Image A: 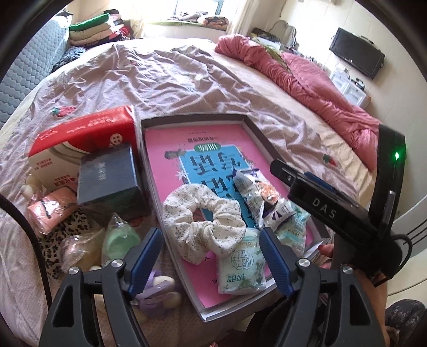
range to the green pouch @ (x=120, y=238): 13.7cm
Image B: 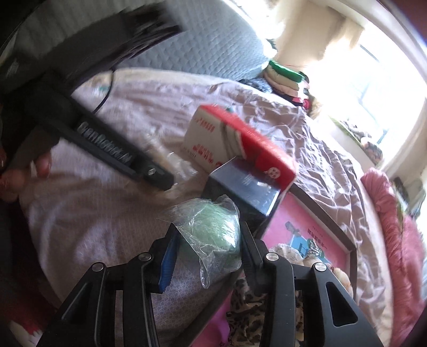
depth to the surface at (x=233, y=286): 11.1cm
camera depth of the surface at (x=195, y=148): 25.4cm
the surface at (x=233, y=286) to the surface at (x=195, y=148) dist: 20.1cm
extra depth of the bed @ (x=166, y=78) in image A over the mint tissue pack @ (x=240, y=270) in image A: 28.1cm
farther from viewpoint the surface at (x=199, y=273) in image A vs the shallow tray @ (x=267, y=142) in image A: the shallow tray @ (x=267, y=142) in image A
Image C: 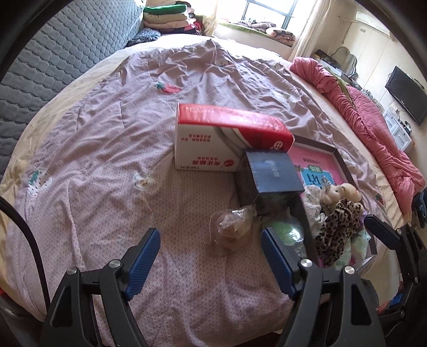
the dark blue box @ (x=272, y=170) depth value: 20.6cm
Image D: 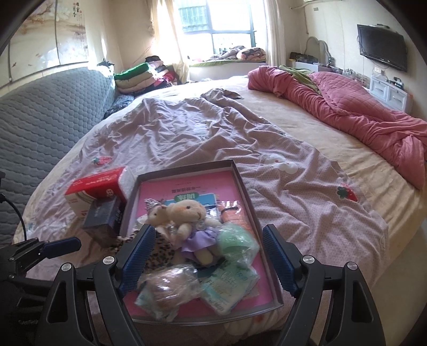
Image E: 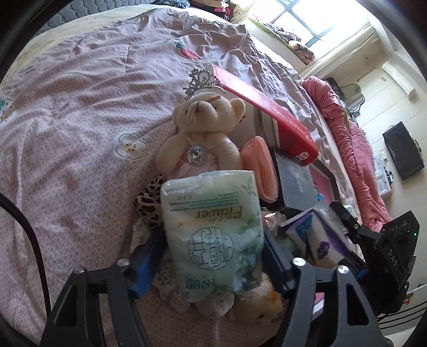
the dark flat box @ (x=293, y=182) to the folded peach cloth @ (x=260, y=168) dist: 8.4cm
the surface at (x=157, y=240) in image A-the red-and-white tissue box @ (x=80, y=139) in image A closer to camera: the surface at (x=157, y=240) in image A
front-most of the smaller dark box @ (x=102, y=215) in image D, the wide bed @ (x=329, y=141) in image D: the smaller dark box
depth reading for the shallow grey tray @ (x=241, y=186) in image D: 31.6cm
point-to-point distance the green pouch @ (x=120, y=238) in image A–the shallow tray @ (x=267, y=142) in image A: 29.3cm
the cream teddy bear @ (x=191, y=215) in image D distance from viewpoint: 21.9cm
